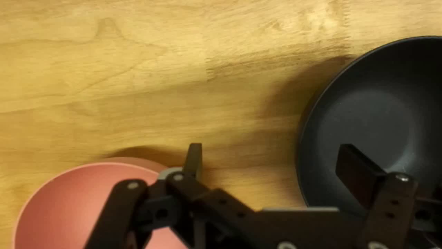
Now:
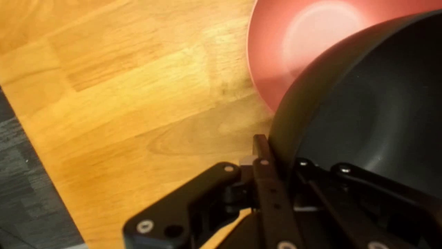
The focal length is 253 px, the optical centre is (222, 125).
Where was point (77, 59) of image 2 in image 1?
out of view
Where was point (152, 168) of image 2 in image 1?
out of view
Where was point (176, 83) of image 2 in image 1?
out of view
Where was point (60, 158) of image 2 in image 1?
out of view
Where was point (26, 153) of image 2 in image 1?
out of view
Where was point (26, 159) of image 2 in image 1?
out of view
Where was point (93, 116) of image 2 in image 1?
out of view
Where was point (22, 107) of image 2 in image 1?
out of view
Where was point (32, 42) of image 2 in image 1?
out of view
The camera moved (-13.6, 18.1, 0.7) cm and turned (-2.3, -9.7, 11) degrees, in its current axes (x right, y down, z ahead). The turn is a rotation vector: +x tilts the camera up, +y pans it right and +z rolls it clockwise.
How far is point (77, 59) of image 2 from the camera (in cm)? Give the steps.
Match in image 1: out of view, so can't triangulate
Depth ~ 31.7 cm
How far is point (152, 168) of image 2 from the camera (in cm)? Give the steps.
Match in image 1: out of view, so can't triangulate
Depth ~ 34.5 cm
